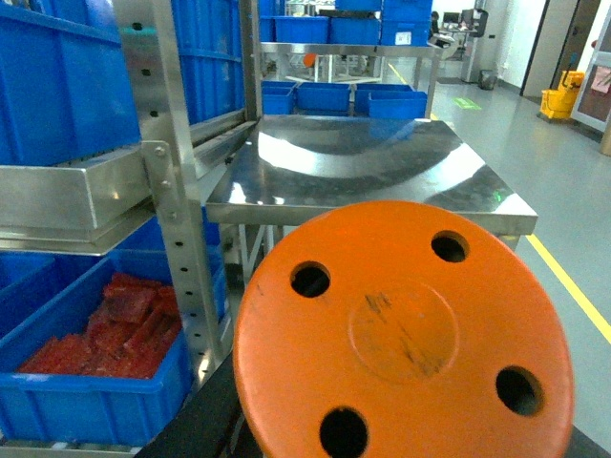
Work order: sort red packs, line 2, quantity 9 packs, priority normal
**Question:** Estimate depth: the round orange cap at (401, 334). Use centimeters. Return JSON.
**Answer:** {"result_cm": 7.4}

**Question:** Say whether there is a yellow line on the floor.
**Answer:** Yes, there is.

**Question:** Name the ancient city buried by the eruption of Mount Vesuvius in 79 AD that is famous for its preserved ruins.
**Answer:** Pompeii

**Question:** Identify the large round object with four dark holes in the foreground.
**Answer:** It is an orange, disc-shaped part that looks like part of the gripper.

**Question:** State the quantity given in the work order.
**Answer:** 9 packs

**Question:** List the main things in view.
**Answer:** Orange disc, metal table, plastic bins, metal frame, floor

